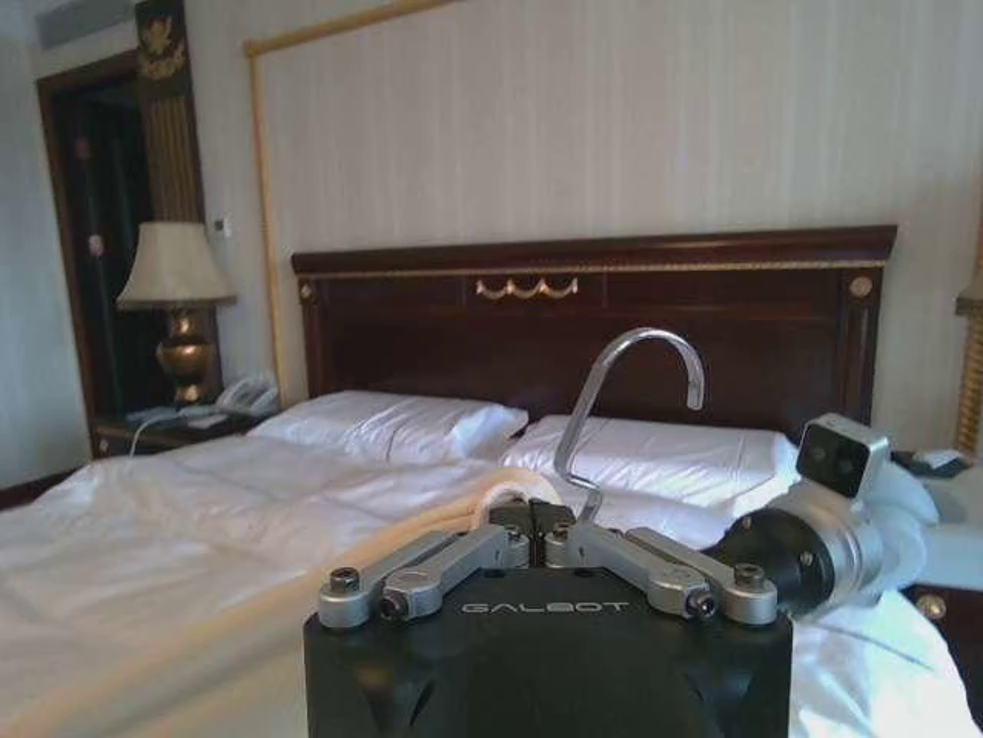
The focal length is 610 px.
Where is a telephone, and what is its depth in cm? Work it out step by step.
Location: (251, 395)
Endpoints: (221, 395), (277, 395)
Apparent span = 277 − 221 = 56 px
Actual span ≈ 21.0 cm
Distance from the camera = focal length × actual span ÷ apparent span = 610 × 21.0 ÷ 56 = 228.8 cm
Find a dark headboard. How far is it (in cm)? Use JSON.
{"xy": [776, 308], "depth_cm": 158.2}
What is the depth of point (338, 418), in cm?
192.0
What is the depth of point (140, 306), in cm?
229.5
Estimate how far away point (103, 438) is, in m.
2.25
